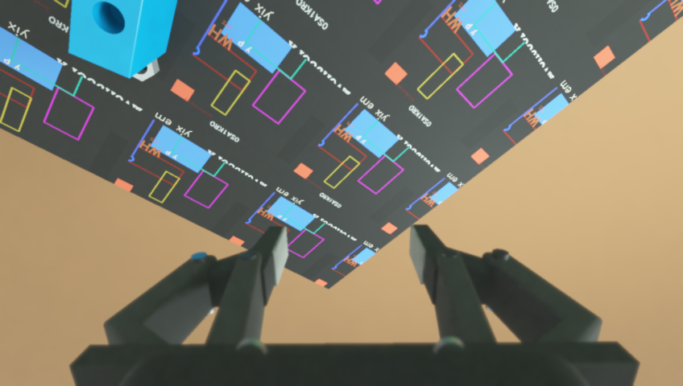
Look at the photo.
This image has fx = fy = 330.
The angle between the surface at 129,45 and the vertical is 89 deg.
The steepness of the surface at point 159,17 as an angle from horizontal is 90 deg.
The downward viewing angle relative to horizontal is 53 deg.
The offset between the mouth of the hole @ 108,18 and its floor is 1.0 inches.
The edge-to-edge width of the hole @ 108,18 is 0.8 inches.
